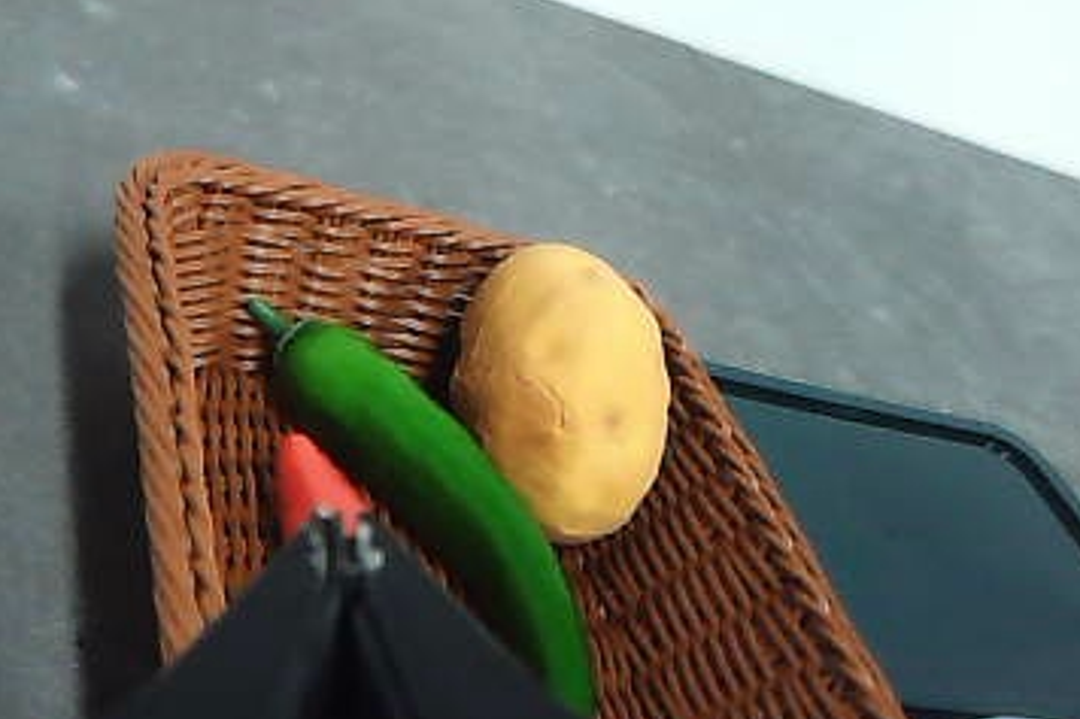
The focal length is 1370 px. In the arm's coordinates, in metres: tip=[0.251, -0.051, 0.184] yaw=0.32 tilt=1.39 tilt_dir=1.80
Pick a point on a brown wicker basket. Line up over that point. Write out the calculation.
Brown wicker basket: at (186, 432)
Going straight down, the gripper lands: below the image
Offset right in the image ≈ 0.008 m
Offset up in the image ≈ 0.143 m
Image right, in the arm's axes = (cos(yaw), sin(yaw)) = (cos(0.32), sin(0.32)) = (0.949, 0.315)
Image up, in the arm's axes = (-sin(yaw), cos(yaw)) = (-0.315, 0.949)
Move = offset right * image right + offset up * image up = 0.008 * (0.949, 0.315) + 0.143 * (-0.315, 0.949) = (-0.037, 0.138) m
New position = tip + move = (0.251, -0.051) + (-0.037, 0.138) = (0.214, 0.087) m
Distance to move = sqrt((-0.037)^2 + 0.138^2) = 0.143 m
Lined up before moving (within 0.02 m)? 0.143 >= 0.02, so no
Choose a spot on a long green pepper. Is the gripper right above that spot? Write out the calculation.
Long green pepper: at (429, 477)
Going straight down, the gripper lands: below the image
Offset right in the image ≈ 0.085 m
Offset up in the image ≈ 0.195 m
Image right, in the arm's axes = (cos(yaw), sin(yaw)) = (cos(0.32), sin(0.32)) = (0.949, 0.315)
Image up, in the arm's axes = (-sin(yaw), cos(yaw)) = (-0.315, 0.949)
Move = offset right * image right + offset up * image up = 0.085 * (0.949, 0.315) + 0.195 * (-0.315, 0.949) = (0.019, 0.212) m
New position = tip + move = (0.251, -0.051) + (0.019, 0.212) = (0.270, 0.161) m
Distance to move = sqrt(0.019^2 + 0.212^2) = 0.213 m
Lined up (within 0.02 m)? 0.213 >= 0.02, so no
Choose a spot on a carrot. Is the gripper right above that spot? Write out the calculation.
Carrot: at (317, 477)
Going straight down, the gripper lands: below the image
Offset right in the image ≈ 0.052 m
Offset up in the image ≈ 0.180 m
Image right, in the arm's axes = (cos(yaw), sin(yaw)) = (cos(0.32), sin(0.32)) = (0.949, 0.315)
Image up, in the arm's axes = (-sin(yaw), cos(yaw)) = (-0.315, 0.949)
Move = offset right * image right + offset up * image up = 0.052 * (0.949, 0.315) + 0.180 * (-0.315, 0.949) = (-0.007, 0.187) m
New position = tip + move = (0.251, -0.051) + (-0.007, 0.187) = (0.244, 0.136) m
Distance to move = sqrt((-0.007)^2 + 0.187^2) = 0.187 m
Lined up (within 0.02 m)? 0.187 >= 0.02, so no
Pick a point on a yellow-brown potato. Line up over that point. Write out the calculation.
Yellow-brown potato: at (562, 386)
Going straight down, the gripper lands: below the image
Offset right in the image ≈ 0.113 m
Offset up in the image ≈ 0.213 m
Image right, in the arm's axes = (cos(yaw), sin(yaw)) = (cos(0.32), sin(0.32)) = (0.949, 0.315)
Image up, in the arm's axes = (-sin(yaw), cos(yaw)) = (-0.315, 0.949)
Move = offset right * image right + offset up * image up = 0.113 * (0.949, 0.315) + 0.213 * (-0.315, 0.949) = (0.040, 0.238) m
New position = tip + move = (0.251, -0.051) + (0.040, 0.238) = (0.291, 0.187) m
Distance to move = sqrt(0.040^2 + 0.238^2) = 0.241 m
Lined up before moving (within 0.02 m)? 0.241 >= 0.02, so no
